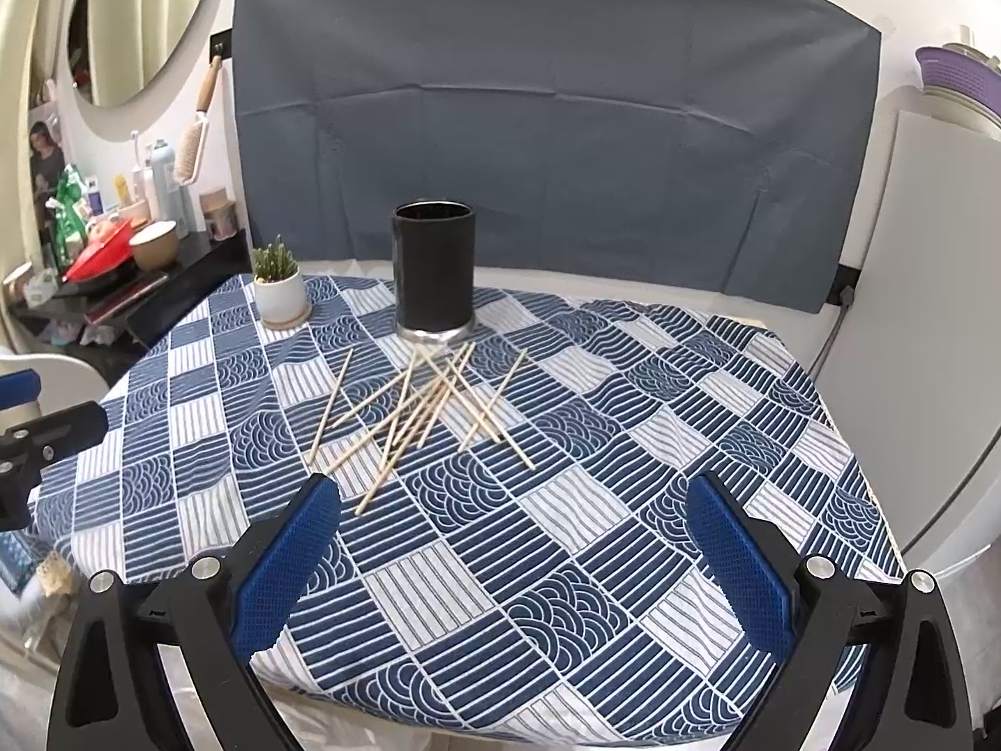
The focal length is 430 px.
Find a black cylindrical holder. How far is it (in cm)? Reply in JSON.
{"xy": [432, 234], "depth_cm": 48.3}
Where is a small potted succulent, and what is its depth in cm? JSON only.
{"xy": [277, 281], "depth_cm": 54.2}
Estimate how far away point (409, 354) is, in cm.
53.3
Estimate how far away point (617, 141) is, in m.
0.602
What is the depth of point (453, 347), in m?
0.556
